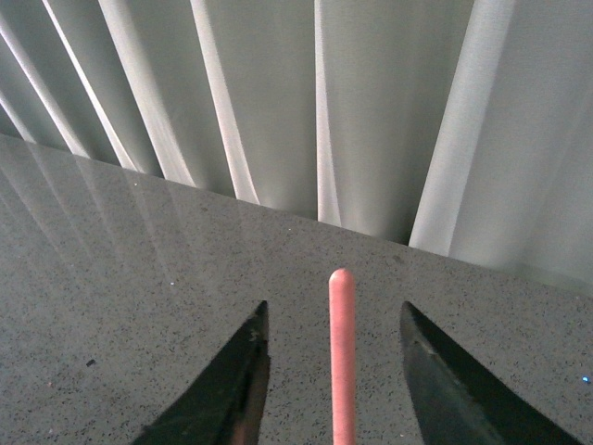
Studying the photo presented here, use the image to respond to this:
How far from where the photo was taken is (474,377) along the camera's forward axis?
2.69 inches

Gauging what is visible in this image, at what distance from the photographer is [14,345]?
369mm

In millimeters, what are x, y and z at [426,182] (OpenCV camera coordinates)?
(129, -45, 367)

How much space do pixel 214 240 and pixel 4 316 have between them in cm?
24.1

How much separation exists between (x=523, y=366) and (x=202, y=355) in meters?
0.279

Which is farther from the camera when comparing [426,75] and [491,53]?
[426,75]

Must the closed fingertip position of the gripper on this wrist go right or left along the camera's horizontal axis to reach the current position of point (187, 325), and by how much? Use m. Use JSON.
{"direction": "left", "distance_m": 0.117}

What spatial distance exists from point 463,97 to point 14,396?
46.1cm

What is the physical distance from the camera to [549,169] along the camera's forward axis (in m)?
0.319

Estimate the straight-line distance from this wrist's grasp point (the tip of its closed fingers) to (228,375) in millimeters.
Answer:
38

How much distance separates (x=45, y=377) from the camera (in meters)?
0.336

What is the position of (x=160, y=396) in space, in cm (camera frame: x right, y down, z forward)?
(-11.6, 14.4, 31.2)

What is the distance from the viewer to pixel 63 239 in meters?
0.499

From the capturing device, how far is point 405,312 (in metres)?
0.096

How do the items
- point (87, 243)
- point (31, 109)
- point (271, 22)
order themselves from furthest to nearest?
point (31, 109) → point (87, 243) → point (271, 22)

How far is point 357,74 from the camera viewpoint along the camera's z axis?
334 mm

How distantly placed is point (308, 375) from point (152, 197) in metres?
0.373

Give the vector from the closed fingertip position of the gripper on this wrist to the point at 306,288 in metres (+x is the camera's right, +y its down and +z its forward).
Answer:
(0.002, 0.043, 0.291)

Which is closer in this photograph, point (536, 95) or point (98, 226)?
point (536, 95)

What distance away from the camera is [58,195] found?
0.592 m

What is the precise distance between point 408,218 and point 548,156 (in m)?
0.160

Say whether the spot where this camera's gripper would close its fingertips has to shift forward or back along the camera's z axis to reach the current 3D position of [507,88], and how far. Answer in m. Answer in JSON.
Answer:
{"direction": "forward", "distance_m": 0.173}

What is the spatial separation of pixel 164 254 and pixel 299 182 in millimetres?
192

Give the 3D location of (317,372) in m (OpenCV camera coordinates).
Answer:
(0.017, 0.125, 0.318)

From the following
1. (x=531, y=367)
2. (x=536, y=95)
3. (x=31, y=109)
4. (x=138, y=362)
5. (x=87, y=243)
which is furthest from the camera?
(x=31, y=109)

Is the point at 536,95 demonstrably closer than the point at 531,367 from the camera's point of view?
Yes

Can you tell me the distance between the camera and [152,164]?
617 mm
